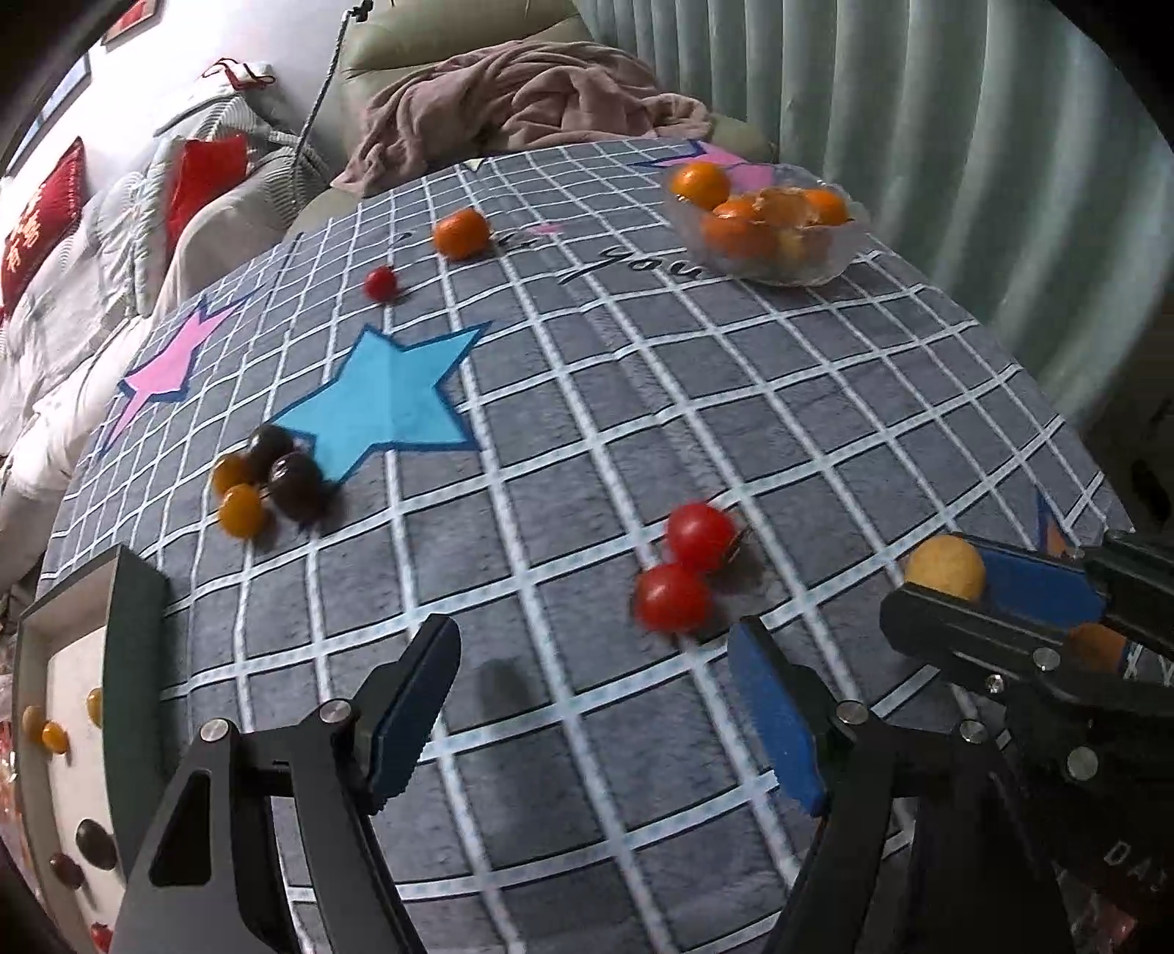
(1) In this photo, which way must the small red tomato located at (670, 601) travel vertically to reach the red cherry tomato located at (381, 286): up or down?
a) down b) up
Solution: b
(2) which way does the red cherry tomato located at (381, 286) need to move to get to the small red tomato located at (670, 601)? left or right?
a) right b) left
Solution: a
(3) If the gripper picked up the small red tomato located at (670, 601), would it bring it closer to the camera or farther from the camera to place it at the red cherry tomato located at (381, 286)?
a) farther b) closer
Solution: a
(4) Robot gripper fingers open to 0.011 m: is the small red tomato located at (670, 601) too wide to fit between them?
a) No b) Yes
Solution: b
